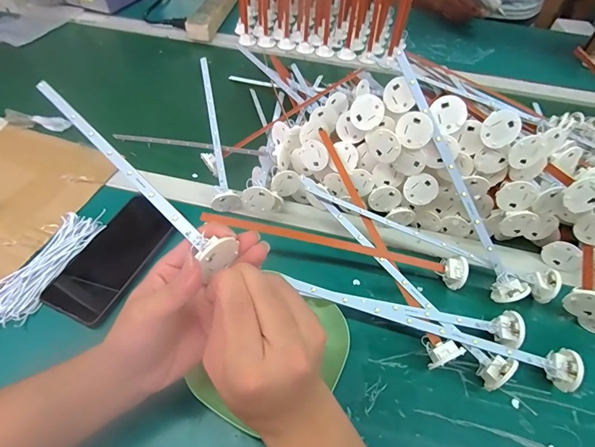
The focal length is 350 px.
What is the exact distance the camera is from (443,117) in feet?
1.221

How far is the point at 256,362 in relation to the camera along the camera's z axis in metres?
0.197

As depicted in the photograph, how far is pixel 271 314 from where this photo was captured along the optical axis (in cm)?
21.1

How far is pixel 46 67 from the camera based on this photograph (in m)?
0.689

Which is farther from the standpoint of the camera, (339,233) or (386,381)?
(339,233)

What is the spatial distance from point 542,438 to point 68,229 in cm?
54.3

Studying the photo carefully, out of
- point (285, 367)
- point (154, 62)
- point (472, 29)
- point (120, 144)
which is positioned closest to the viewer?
point (285, 367)

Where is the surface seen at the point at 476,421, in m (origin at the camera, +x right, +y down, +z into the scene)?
(0.167, 0.184, 0.325)

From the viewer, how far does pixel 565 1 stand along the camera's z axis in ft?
6.957

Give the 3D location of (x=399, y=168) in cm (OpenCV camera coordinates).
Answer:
(12.1, -6.5, 41.1)

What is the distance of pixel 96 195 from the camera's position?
46.5cm

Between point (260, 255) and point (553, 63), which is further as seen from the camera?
point (553, 63)

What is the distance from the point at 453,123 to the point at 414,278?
0.593 ft

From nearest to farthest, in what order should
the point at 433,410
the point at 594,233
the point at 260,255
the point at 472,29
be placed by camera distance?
1. the point at 260,255
2. the point at 433,410
3. the point at 594,233
4. the point at 472,29

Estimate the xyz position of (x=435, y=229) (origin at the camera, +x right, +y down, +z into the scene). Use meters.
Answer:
(0.178, 0.008, 0.449)

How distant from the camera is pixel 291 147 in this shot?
46.9 cm

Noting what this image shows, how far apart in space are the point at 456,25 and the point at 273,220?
0.700 m

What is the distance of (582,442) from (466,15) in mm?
865

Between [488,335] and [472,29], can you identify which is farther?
[472,29]

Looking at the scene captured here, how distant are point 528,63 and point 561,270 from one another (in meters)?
0.540

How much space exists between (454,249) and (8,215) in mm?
544

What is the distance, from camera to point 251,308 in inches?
8.25

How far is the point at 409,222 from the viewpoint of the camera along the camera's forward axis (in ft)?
1.450
